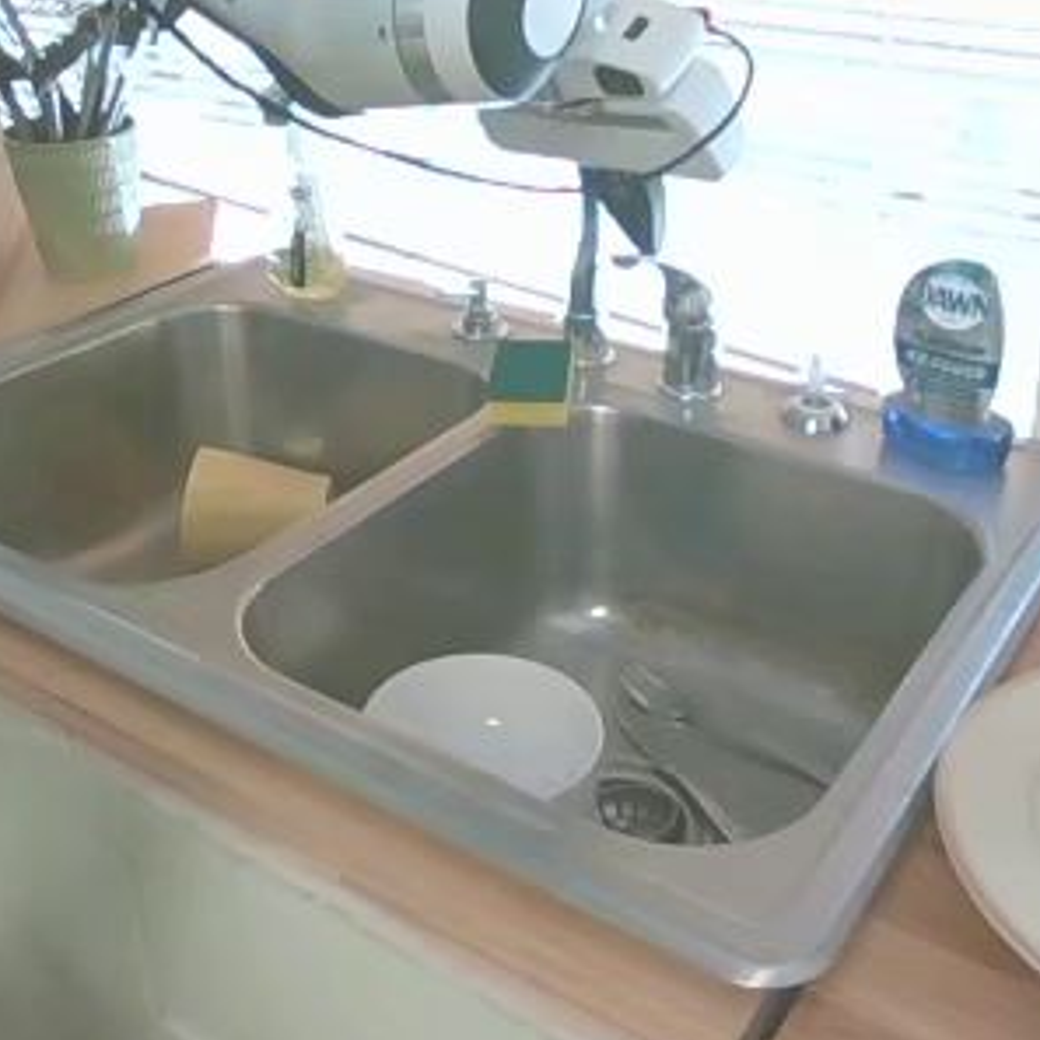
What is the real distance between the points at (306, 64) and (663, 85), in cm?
20.9
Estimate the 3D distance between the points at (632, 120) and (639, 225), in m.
0.110
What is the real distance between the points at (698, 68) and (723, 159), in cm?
5.8
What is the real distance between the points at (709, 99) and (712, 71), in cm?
1.8
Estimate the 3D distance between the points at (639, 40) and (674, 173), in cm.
9.5
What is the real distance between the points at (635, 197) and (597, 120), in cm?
7.2
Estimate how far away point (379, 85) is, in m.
0.762
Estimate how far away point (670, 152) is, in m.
0.865
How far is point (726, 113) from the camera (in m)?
0.849
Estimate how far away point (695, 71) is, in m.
0.835
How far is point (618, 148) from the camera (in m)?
0.894
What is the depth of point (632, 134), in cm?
87.5
